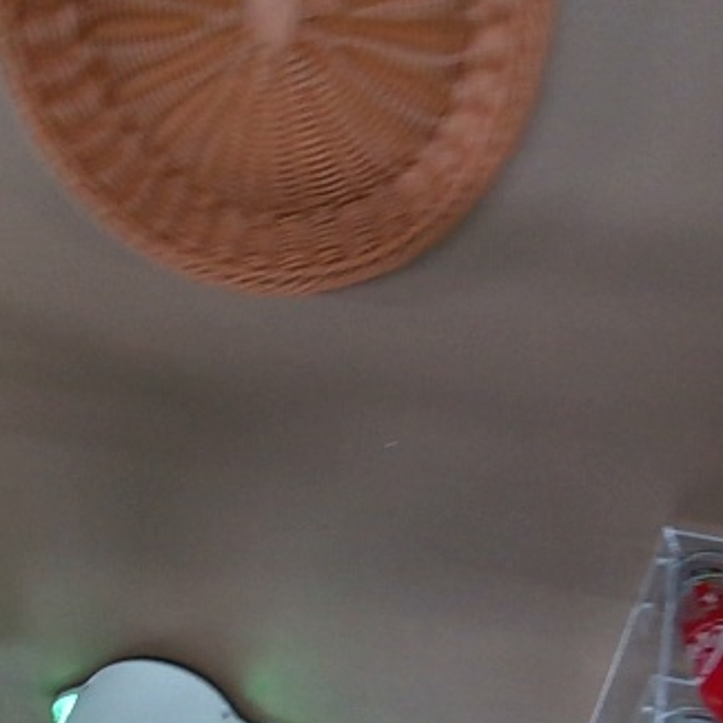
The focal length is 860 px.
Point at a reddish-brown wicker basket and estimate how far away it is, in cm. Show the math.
Position in the image: (282, 114)
Edge pixels: (25, 116), (526, 116)
Span in pixels = 526 - 25 = 501 px
Actual span ≈ 27.7 cm
Distance = focal length × actual span / span in pixels = 860 × 27.7 / 501 = 47.5 cm
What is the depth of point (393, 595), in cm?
67.7
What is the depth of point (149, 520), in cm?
67.0
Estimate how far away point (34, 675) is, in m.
0.773
